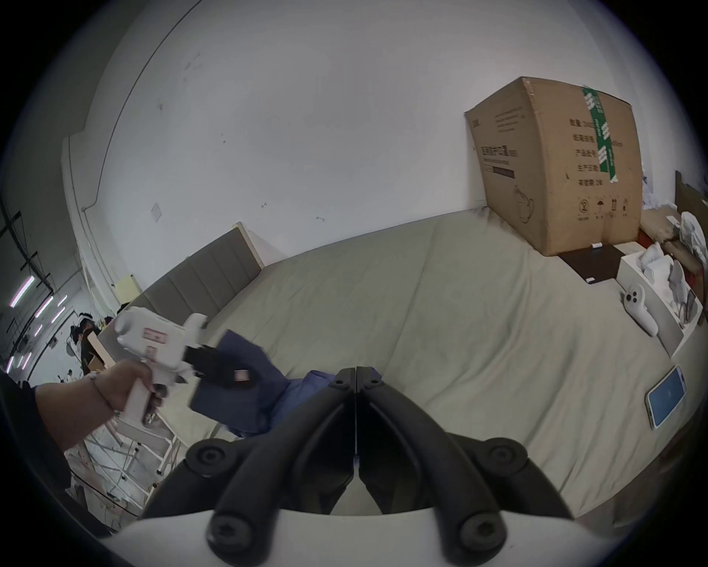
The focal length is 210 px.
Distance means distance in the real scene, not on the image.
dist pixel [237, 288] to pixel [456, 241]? about 123 centimeters
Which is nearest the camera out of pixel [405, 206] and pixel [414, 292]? pixel [414, 292]
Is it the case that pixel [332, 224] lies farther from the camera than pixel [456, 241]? yes
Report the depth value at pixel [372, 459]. about 8 centimeters
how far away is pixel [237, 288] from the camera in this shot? about 119 centimeters
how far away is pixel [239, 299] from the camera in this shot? about 104 centimeters
